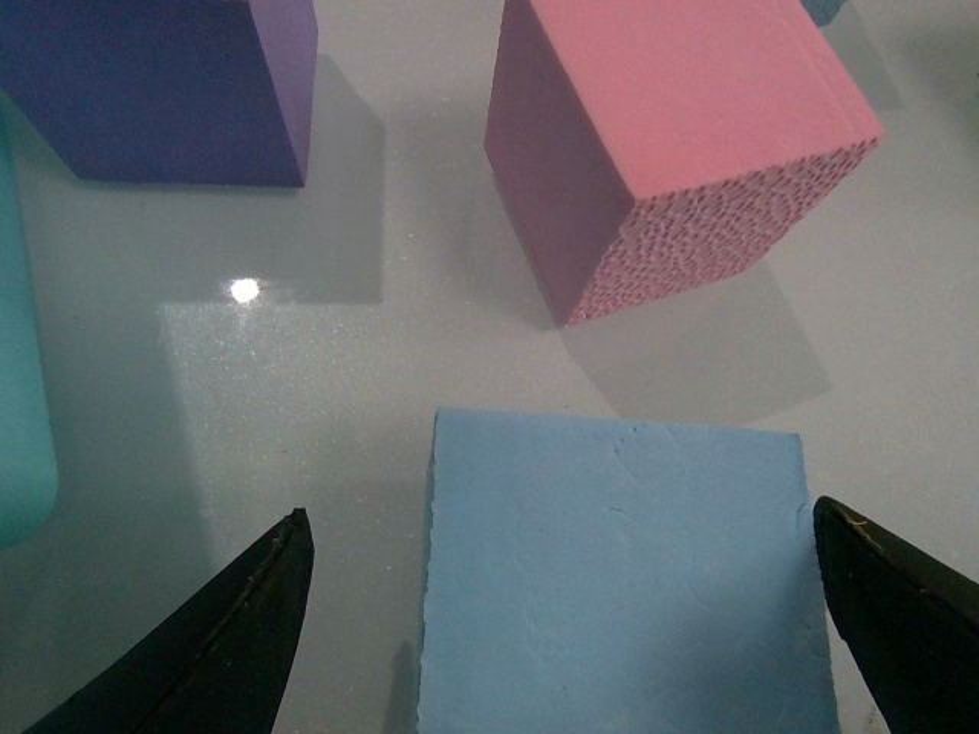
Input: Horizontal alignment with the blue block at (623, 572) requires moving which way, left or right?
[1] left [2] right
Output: 2
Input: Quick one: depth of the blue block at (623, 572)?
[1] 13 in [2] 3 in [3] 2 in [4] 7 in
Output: 2
